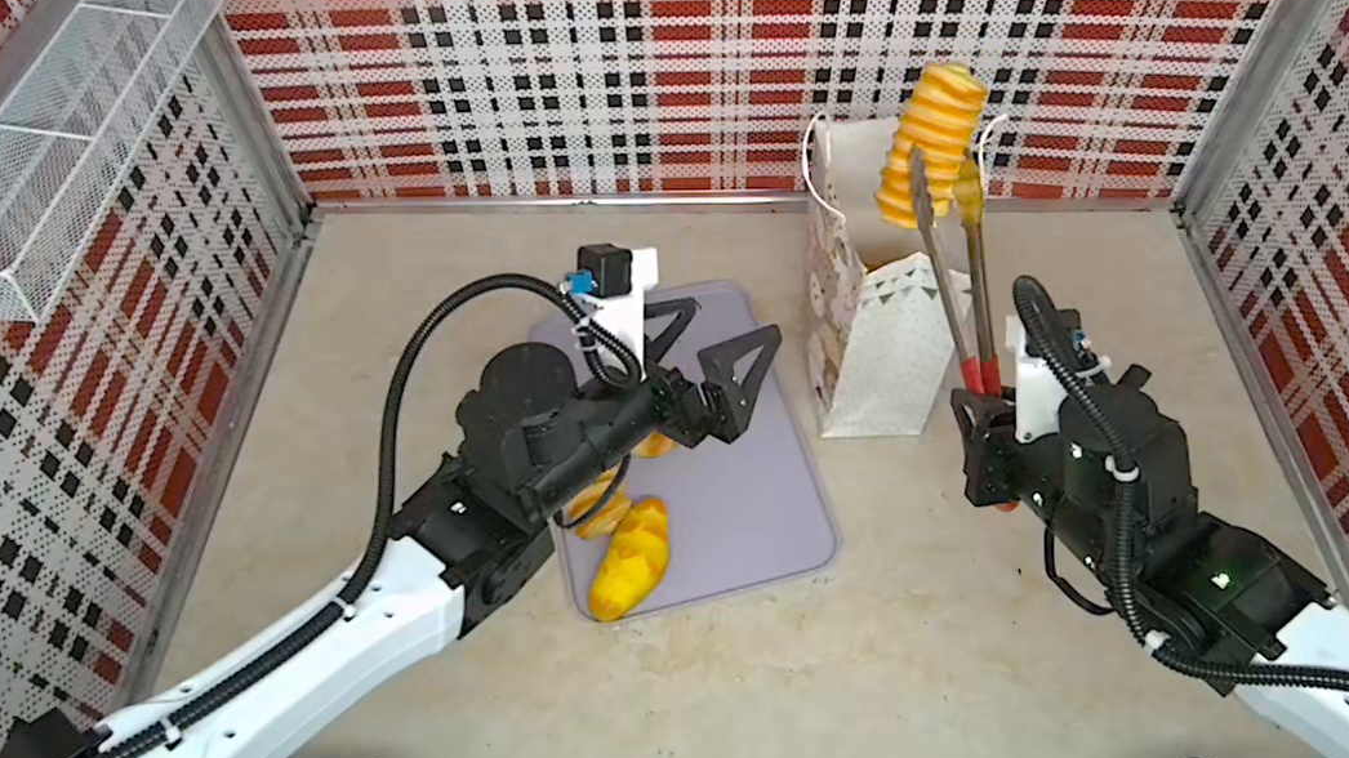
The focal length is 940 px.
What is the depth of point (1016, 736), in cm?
83.3
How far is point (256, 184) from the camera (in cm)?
118.4
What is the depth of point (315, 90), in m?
1.14
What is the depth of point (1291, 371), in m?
1.08
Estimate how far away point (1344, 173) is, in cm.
97.9
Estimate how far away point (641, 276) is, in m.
0.62
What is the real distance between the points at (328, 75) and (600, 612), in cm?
70.3
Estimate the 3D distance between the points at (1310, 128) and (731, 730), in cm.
88.0
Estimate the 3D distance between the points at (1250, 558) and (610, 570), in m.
0.55
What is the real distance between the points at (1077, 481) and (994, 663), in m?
0.37
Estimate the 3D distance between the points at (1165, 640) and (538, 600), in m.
0.57
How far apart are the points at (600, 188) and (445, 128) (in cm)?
21.6
